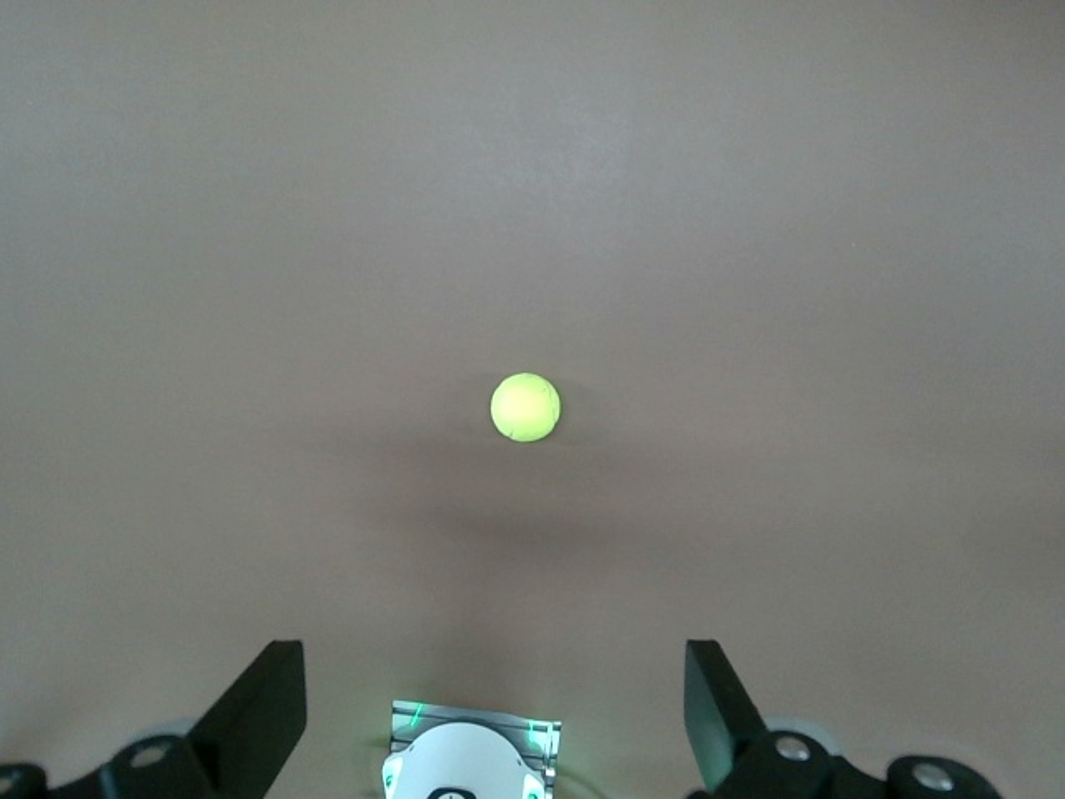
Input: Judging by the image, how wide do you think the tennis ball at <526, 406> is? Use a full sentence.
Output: The tennis ball at <526, 406> is roughly 0.063 meters across.
